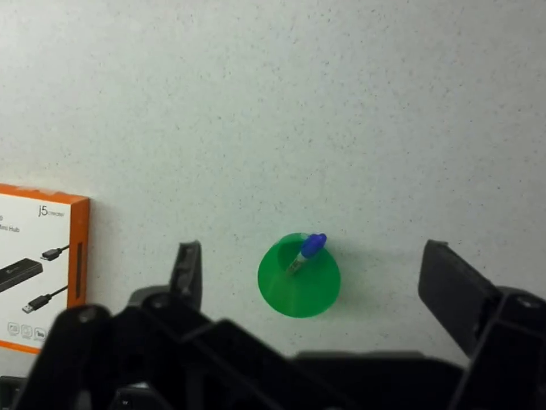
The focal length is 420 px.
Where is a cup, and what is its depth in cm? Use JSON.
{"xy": [297, 292], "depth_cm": 39.4}
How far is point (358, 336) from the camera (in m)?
0.485
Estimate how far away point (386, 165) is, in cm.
44.2
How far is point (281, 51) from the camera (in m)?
0.438
